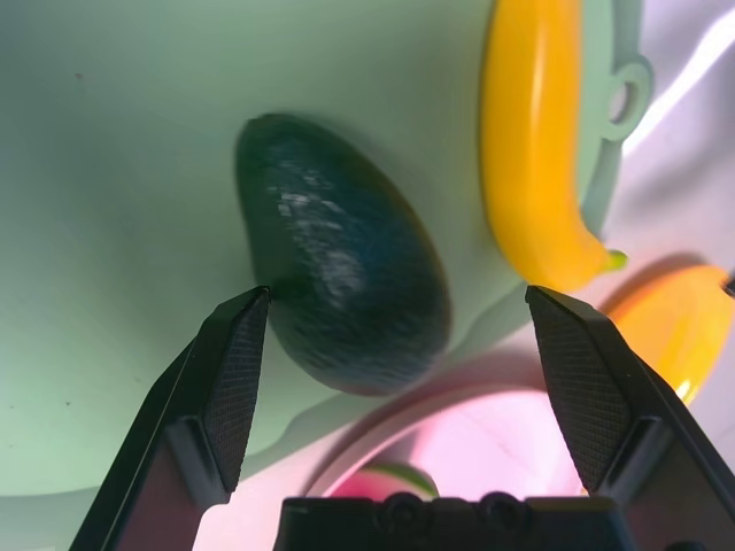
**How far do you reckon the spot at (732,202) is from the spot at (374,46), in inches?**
Best guess: 10.8 inches.

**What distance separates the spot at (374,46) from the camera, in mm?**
Its depth is about 151 millimeters.

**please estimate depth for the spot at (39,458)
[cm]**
Looks like 15.6 centimeters.

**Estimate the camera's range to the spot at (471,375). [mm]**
Its depth is about 242 millimeters.

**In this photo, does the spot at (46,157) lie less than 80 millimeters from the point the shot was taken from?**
no

